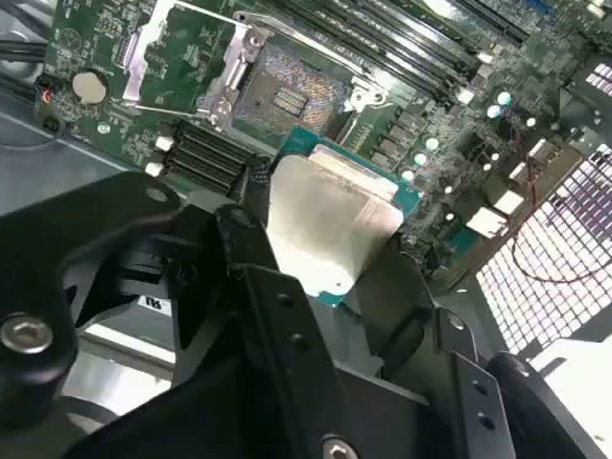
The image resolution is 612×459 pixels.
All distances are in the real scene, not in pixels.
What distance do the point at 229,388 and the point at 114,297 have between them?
4.0cm

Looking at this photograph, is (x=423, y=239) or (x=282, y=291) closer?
(x=282, y=291)

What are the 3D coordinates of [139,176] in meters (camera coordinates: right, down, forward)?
(-0.037, -0.012, 0.106)

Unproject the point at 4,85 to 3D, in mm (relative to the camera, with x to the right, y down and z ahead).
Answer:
(-198, -95, 310)

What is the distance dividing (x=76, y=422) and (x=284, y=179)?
90 mm

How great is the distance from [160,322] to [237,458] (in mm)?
185

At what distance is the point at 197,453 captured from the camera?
0.199 feet

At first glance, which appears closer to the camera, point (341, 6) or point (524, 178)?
point (341, 6)

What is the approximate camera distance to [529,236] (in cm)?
30.2

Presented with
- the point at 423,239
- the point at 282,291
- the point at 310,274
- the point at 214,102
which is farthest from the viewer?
the point at 423,239

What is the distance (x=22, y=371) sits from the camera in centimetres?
5.4

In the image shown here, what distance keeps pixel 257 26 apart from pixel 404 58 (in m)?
0.088

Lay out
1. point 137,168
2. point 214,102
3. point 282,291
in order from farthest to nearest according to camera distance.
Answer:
point 137,168, point 214,102, point 282,291

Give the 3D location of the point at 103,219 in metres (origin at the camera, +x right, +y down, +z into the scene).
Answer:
(-0.037, -0.002, 0.086)

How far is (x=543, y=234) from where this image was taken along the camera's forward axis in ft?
0.956

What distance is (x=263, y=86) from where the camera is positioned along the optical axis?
29.3 centimetres

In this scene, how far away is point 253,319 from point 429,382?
0.135 feet

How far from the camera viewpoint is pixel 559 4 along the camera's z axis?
24.8 centimetres

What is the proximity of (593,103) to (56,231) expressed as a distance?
29.0 centimetres

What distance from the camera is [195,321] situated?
0.103m

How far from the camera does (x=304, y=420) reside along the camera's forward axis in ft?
0.206

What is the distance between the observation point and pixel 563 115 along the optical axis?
305 mm

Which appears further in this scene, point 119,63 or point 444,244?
point 444,244
